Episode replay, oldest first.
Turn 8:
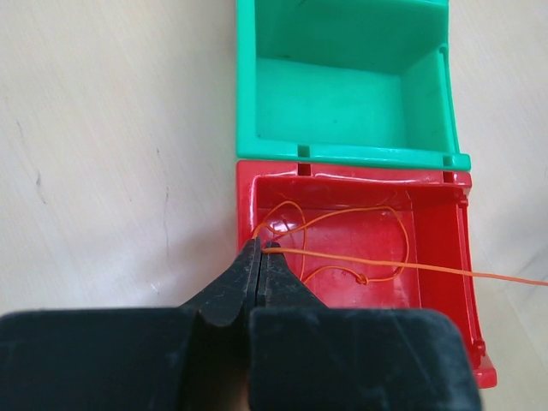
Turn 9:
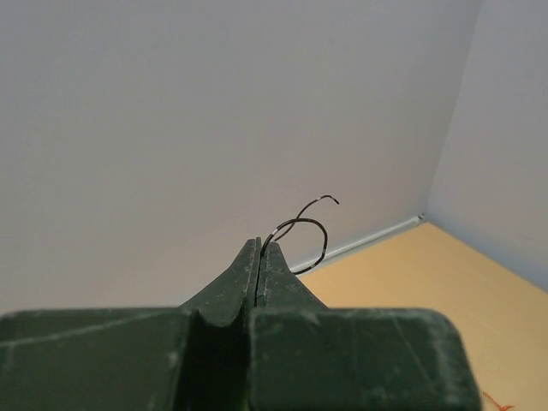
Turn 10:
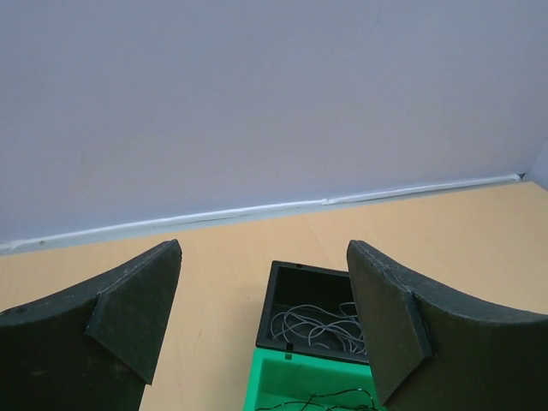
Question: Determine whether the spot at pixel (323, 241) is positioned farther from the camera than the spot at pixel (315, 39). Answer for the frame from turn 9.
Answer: Yes

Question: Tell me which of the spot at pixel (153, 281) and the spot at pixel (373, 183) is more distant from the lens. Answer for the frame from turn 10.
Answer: The spot at pixel (373, 183), by depth.

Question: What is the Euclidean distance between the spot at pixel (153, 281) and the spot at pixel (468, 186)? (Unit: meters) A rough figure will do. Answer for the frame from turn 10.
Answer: They're about 0.82 metres apart.

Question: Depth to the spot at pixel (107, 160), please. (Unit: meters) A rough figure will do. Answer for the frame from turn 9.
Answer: Roughly 0.48 metres from the viewpoint.

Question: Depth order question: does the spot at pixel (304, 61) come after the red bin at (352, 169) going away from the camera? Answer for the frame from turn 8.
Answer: Yes

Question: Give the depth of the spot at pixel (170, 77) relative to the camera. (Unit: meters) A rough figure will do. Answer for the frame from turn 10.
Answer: It's about 0.44 metres away.

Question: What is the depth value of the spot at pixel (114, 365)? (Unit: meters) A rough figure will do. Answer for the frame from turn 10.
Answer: 0.09 metres from the camera.

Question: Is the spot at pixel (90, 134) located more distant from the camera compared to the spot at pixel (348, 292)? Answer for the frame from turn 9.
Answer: No

